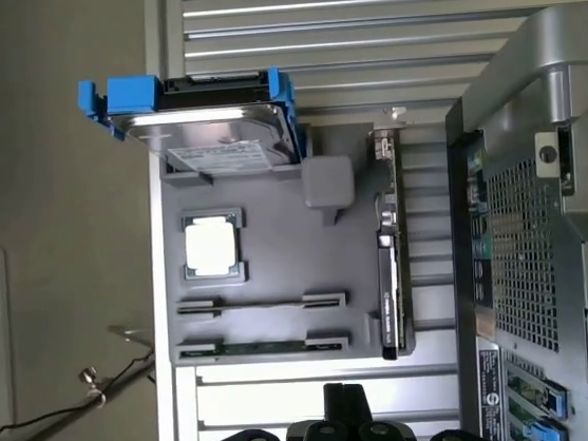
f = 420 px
A string stretched from the blue plastic caddy at pixel (212, 137) to the silver square processor chip at pixel (212, 245) would measure 12.2 centimetres.
Between the grey moulded parts tray at pixel (280, 243) and the blue plastic caddy at pixel (212, 137), the object deeper in the scene is the grey moulded parts tray.
The grey moulded parts tray at pixel (280, 243) and the ram at pixel (262, 346) are 9.1 centimetres apart.
The silver square processor chip at pixel (212, 245) appears at a camera distance of 36.0 centimetres.
From where the picture was taken, the ram at pixel (262, 346) is about 35.6 centimetres away.
Point (202, 208) appears at a camera distance of 37.8 centimetres.
